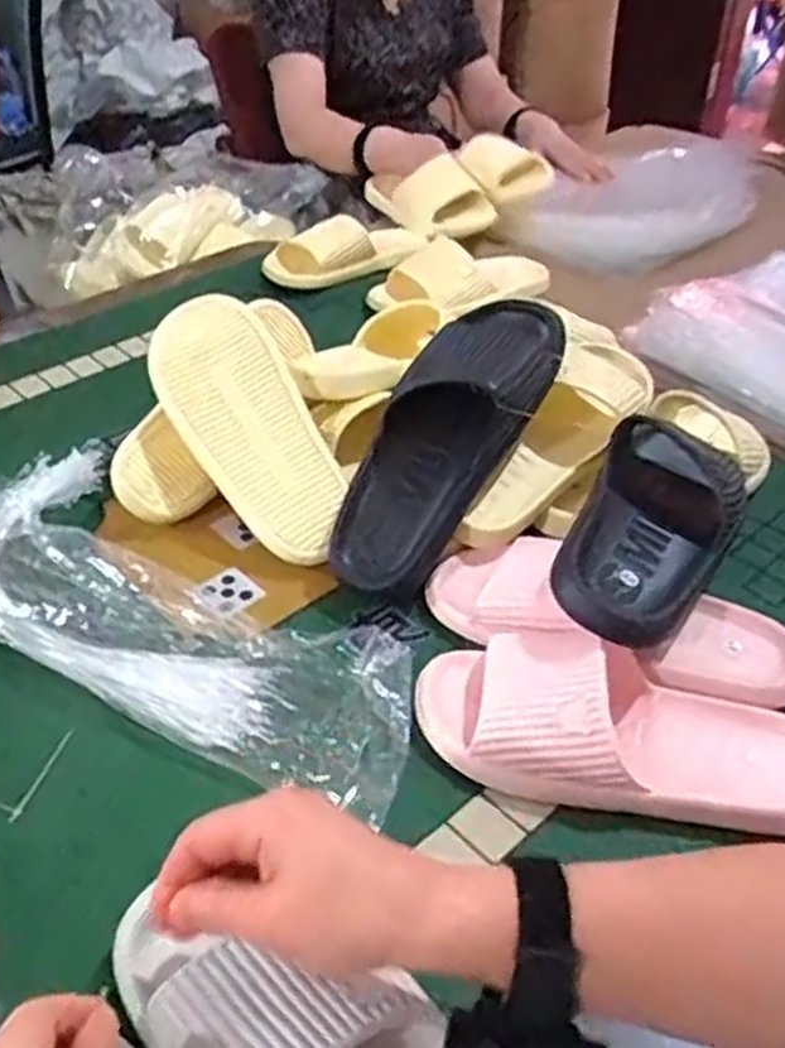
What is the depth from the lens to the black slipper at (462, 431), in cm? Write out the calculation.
Edge pixels: (527, 301), (357, 589)
True span across the view: about 26.0 cm
Span in the image = sqrt((527 - 357)^2 + (589 - 301)^2) = 334 px
Focal length: about 910 px
Depth = focal length * true span / span in the image = 910 * 26.0 / 334 = 70.8 cm
